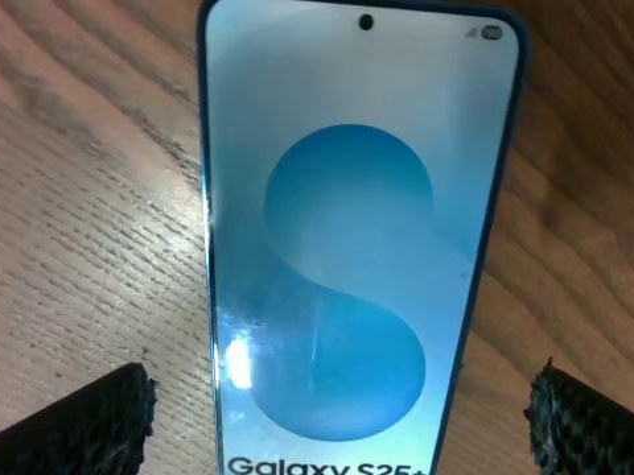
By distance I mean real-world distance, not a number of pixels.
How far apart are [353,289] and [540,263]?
0.189 feet

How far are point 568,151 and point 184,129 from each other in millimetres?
102

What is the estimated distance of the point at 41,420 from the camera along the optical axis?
69mm

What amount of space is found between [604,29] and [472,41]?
0.037 metres

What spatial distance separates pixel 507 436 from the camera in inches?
5.90

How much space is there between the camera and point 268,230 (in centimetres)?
11.3

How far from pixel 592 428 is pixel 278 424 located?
95mm

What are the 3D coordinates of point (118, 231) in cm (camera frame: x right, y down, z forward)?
(-5.5, -0.2, 12.4)

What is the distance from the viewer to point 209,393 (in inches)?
5.72

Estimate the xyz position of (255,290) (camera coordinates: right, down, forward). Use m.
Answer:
(-0.017, 0.015, 0.120)

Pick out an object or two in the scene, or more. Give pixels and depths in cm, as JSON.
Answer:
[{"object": "phone", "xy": [349, 252], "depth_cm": 11.4}]

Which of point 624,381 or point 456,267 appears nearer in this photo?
point 456,267

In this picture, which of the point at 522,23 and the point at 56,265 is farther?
the point at 56,265

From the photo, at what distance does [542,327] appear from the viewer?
13.2 cm

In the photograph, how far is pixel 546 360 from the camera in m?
0.137

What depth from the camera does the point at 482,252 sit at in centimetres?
11.4

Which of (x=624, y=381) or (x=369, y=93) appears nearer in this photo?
(x=369, y=93)

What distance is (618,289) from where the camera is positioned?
4.98 inches
